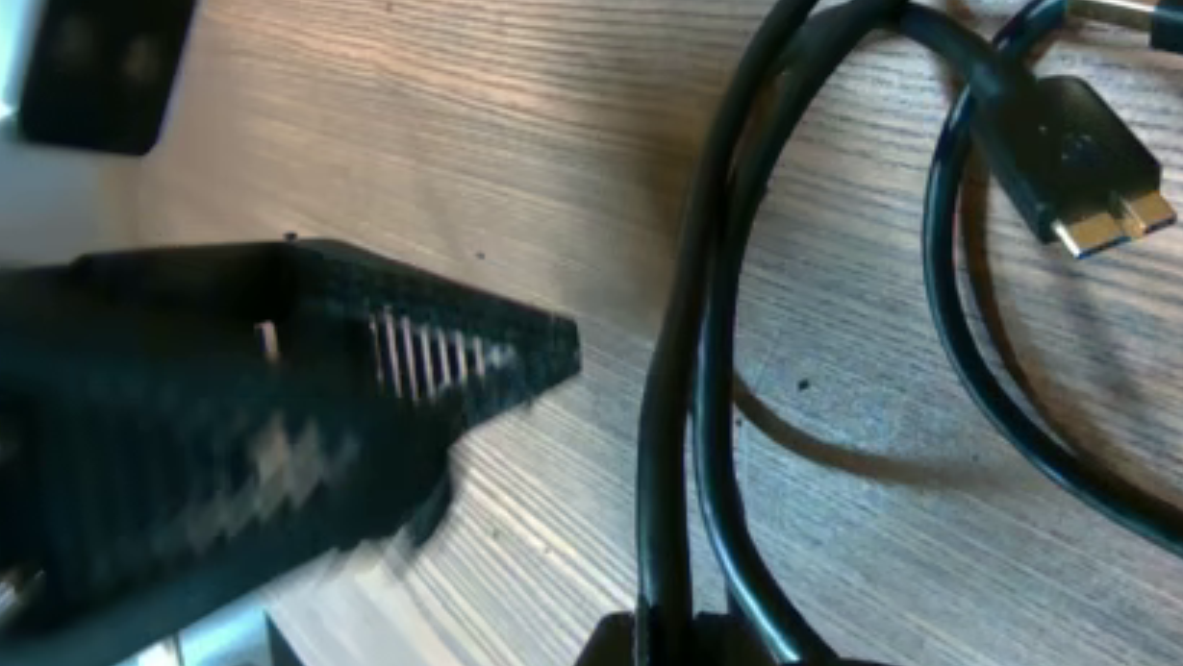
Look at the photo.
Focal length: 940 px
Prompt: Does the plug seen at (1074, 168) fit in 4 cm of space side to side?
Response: Yes

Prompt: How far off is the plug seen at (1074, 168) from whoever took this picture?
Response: ~12.4 cm

